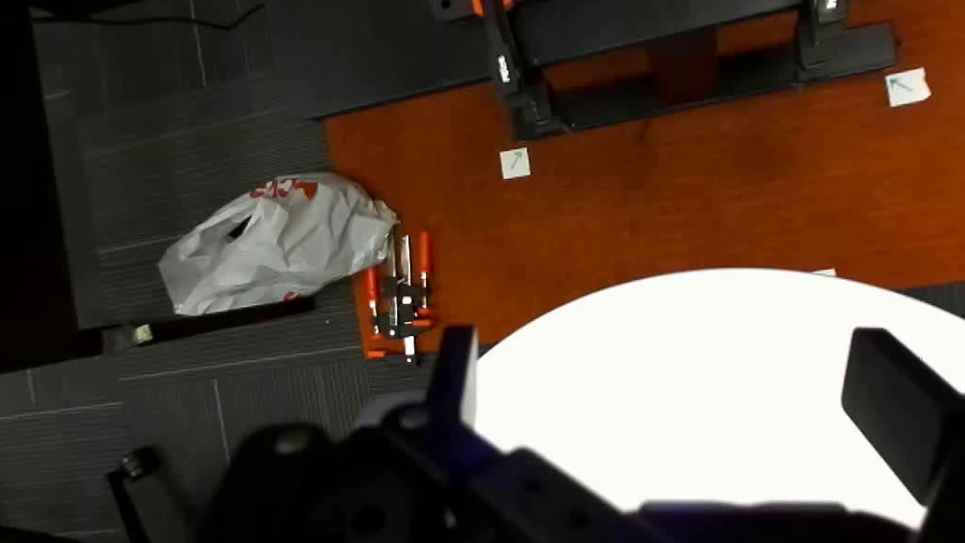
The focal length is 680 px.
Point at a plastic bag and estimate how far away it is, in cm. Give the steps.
Pixel: (282, 243)
Opposite edges: (167, 293), (374, 199)
Apparent size = √((374 - 167)² + (293 - 199)²) = 227 px
Real size ≈ 39.8 cm
Distance from the camera = focal length × real size / apparent size = 680 × 39.8 / 227 = 119.2 cm
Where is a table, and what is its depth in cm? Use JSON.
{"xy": [722, 329], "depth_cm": 48.5}
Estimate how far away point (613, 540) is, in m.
0.080
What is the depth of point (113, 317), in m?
1.548
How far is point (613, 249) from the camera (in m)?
1.233
